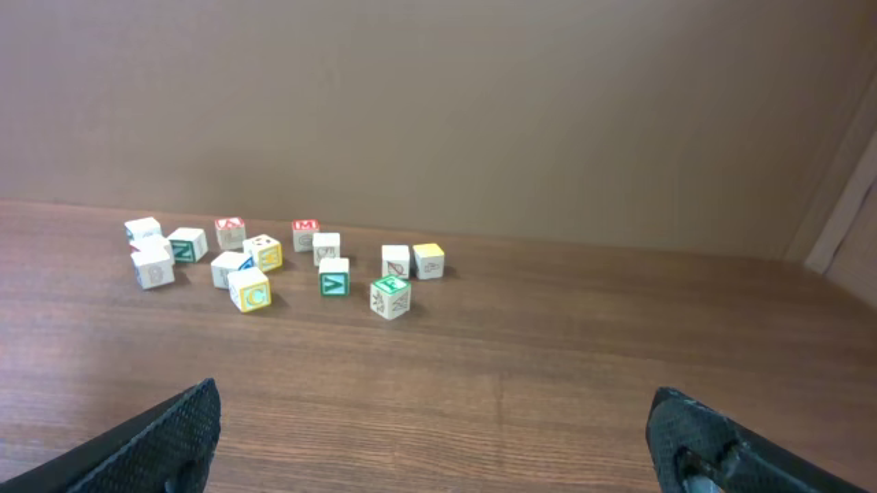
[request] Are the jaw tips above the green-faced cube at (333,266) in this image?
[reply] no
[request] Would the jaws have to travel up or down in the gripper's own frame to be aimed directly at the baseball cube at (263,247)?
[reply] down
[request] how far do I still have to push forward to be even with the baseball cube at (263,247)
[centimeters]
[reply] 37.6 centimetres
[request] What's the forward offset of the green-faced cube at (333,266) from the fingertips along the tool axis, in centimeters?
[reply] 34.6 centimetres
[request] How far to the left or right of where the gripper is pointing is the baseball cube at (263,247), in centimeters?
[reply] 19.2 centimetres left
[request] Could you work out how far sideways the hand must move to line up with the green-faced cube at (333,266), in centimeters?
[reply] 10.8 centimetres left
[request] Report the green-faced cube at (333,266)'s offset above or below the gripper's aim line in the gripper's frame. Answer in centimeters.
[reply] 14.4 centimetres down
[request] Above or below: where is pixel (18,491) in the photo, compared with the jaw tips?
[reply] below
